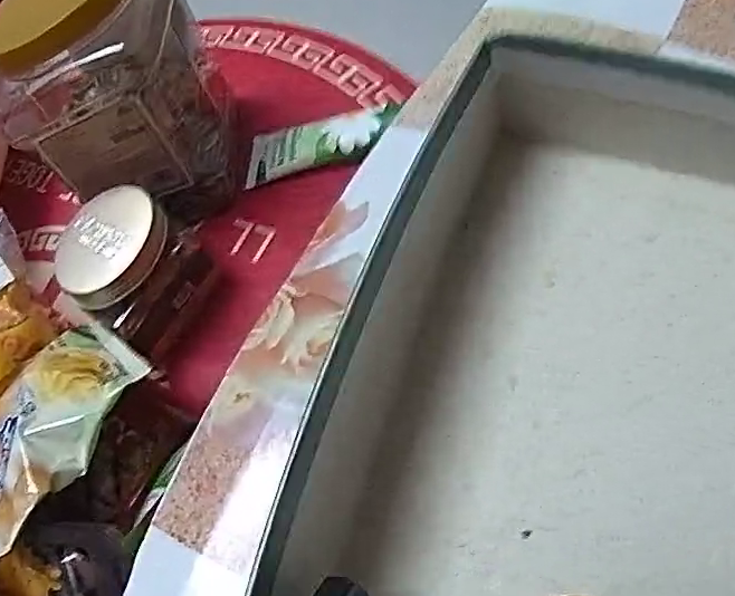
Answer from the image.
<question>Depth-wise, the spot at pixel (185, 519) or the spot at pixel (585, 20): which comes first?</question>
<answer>the spot at pixel (185, 519)</answer>
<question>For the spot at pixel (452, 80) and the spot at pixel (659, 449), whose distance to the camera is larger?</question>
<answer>the spot at pixel (452, 80)</answer>
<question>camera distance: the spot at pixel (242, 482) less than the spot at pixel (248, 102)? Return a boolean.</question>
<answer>true</answer>
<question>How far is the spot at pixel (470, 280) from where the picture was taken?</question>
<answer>16 centimetres</answer>
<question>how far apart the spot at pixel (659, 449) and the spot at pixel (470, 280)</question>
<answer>6 centimetres</answer>
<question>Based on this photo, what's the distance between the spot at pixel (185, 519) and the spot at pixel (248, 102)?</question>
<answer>41 centimetres</answer>
